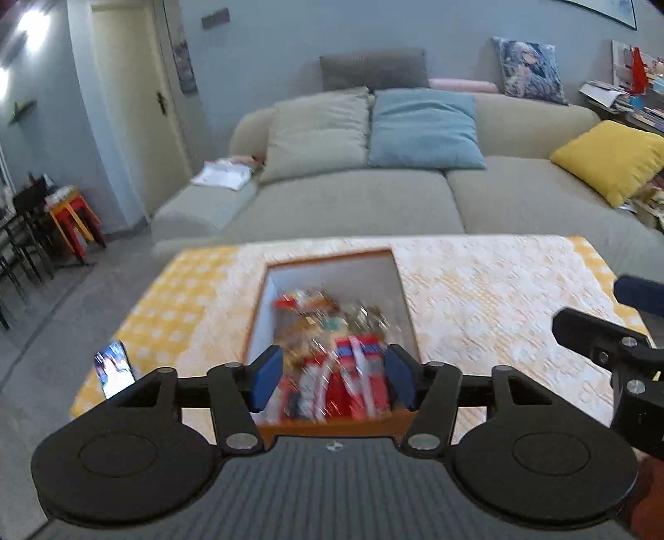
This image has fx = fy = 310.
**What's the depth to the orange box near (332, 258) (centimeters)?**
51.3

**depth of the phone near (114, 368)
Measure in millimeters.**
429

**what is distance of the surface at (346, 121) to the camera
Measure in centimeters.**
113.2

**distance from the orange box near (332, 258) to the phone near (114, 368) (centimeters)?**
43.6

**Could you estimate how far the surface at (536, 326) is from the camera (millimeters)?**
452

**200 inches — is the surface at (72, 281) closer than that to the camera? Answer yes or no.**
yes

